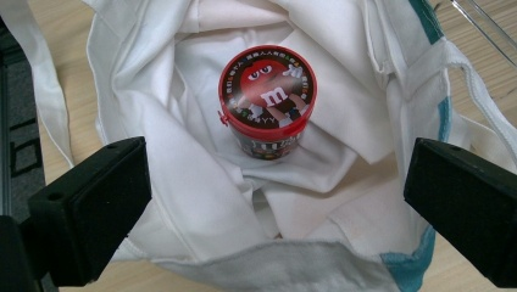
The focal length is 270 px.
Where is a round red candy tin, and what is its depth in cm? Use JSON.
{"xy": [268, 79], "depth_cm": 17.0}
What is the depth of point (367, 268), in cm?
10.6
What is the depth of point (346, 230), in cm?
16.3
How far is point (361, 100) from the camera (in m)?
0.23
